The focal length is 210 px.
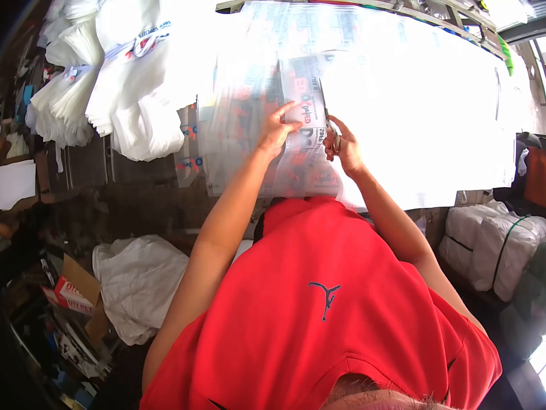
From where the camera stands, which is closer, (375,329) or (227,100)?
(375,329)

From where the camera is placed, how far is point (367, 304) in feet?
0.65

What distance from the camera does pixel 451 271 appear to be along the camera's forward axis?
1119 millimetres

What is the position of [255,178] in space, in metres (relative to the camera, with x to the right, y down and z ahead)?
(-0.037, -0.054, 0.436)

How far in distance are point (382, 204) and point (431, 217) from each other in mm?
1379

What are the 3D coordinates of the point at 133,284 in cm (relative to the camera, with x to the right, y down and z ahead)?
(-78.6, 43.9, 93.0)

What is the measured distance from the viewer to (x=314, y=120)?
1.560ft

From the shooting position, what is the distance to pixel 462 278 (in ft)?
3.09

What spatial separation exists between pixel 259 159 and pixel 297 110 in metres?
0.17

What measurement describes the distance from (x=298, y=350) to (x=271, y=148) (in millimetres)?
392

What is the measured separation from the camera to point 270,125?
1.480ft

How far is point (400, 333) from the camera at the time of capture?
151 mm

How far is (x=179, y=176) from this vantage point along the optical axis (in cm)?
64.3

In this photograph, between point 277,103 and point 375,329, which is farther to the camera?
point 277,103

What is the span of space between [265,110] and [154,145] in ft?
1.02

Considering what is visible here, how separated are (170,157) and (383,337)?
71.9cm

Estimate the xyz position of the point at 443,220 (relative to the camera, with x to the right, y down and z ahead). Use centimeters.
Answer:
(132.1, 12.8, 125.0)

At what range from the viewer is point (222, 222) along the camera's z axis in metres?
0.38

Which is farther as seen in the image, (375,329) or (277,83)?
(277,83)

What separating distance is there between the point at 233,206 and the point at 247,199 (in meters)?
0.04

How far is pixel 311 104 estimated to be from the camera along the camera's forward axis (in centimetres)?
49.0
